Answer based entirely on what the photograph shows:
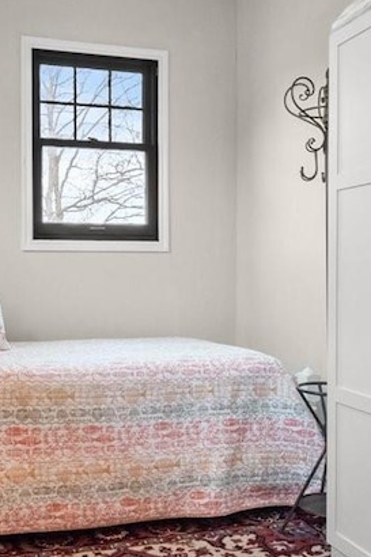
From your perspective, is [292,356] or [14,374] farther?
[292,356]

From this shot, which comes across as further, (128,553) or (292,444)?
(292,444)

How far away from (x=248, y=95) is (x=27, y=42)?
1441 millimetres

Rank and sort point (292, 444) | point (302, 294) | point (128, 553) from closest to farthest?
1. point (128, 553)
2. point (292, 444)
3. point (302, 294)

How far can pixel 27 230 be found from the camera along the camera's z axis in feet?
14.1

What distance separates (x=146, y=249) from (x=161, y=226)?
0.60 ft

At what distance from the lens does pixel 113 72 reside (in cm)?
457

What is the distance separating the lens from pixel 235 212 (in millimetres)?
4814

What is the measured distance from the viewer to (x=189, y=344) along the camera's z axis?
401 centimetres

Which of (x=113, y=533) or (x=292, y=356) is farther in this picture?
(x=292, y=356)

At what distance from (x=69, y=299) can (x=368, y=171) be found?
236 centimetres

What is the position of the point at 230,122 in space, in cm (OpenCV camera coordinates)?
(29, -104, 480)

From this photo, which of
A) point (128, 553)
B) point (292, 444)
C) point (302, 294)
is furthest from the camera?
point (302, 294)

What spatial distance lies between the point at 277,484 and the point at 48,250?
1.98 m

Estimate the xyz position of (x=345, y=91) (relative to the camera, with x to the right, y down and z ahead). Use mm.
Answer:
(592, -698, 2705)

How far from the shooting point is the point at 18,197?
430 cm

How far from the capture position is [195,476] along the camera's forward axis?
314 cm

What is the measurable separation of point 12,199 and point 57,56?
3.15 ft

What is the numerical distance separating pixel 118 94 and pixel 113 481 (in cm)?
259

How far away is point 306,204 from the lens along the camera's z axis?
13.2 feet

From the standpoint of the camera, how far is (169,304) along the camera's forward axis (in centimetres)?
465

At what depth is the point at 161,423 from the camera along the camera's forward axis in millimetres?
3120

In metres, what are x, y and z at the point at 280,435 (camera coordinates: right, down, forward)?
(0.42, 0.71, 3.31)
